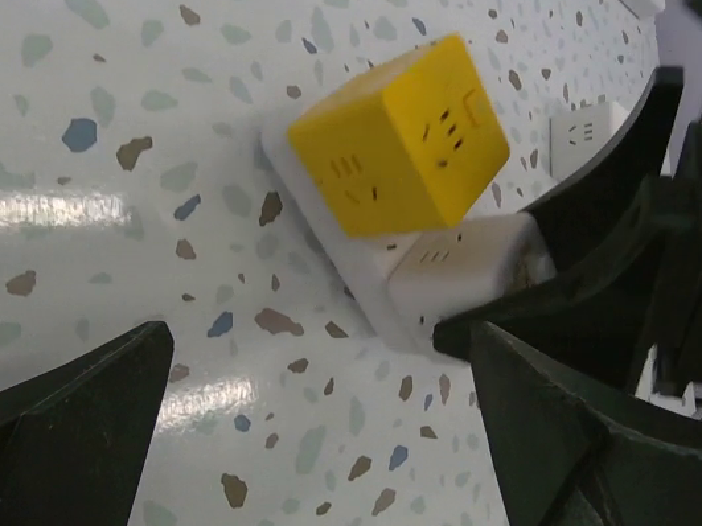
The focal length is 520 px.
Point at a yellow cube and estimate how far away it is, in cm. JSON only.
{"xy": [405, 146], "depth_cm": 18.1}
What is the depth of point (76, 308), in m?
0.205
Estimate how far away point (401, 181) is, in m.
0.193
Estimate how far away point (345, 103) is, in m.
0.193
